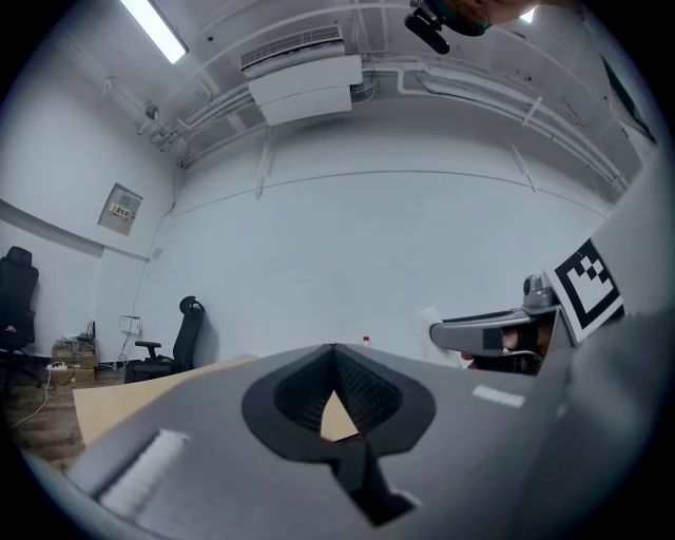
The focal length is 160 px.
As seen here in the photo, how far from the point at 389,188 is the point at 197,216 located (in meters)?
2.043

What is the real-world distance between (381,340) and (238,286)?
108.6 cm

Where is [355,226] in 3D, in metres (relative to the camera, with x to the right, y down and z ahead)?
(0.138, -0.282, 1.055)

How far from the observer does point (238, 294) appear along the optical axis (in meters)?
1.108

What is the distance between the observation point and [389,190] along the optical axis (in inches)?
42.36

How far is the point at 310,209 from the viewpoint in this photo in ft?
3.799

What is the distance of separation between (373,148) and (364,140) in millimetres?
157

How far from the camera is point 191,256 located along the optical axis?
133.1 cm

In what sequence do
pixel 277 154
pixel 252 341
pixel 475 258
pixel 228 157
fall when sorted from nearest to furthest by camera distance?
pixel 475 258 → pixel 252 341 → pixel 277 154 → pixel 228 157

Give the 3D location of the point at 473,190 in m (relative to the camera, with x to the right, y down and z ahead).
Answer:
(1.087, -0.613, 0.954)

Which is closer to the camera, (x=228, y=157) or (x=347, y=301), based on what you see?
(x=347, y=301)

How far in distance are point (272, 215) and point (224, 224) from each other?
0.567 m

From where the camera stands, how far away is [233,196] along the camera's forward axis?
54.90 inches

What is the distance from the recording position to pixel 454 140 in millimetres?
1113

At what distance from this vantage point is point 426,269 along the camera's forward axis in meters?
0.903

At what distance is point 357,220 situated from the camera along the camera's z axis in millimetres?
1063

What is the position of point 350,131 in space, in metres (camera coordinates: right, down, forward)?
(0.157, -1.416, 1.349)

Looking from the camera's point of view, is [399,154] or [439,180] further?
[399,154]

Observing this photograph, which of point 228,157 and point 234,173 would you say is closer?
point 234,173

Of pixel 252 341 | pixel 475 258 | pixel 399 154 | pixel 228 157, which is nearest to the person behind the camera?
pixel 475 258

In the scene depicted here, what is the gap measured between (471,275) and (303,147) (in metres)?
1.872

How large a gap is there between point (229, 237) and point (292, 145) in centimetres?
119.6

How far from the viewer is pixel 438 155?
1097mm
